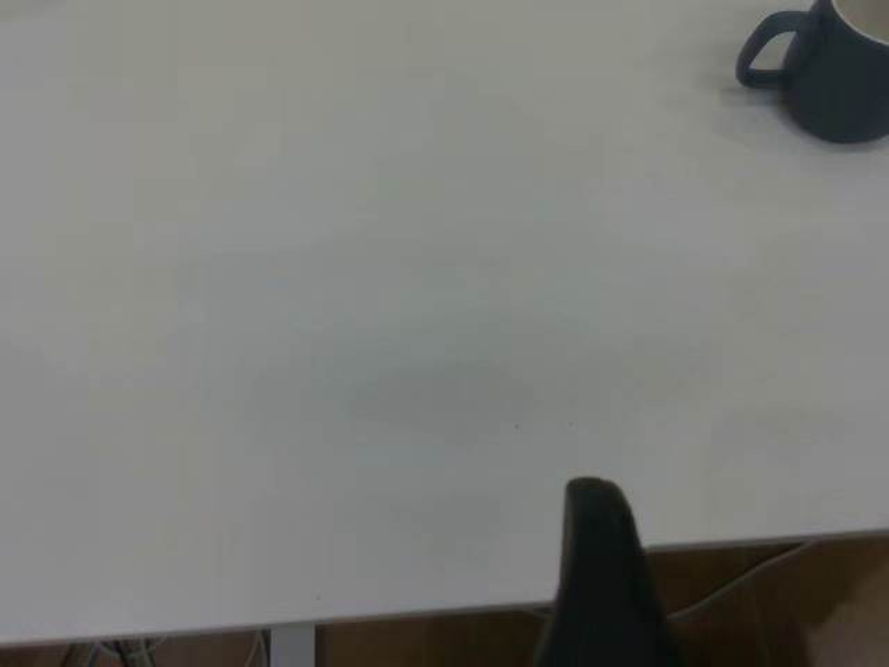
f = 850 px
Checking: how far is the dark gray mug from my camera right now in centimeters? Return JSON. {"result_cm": 53.8}
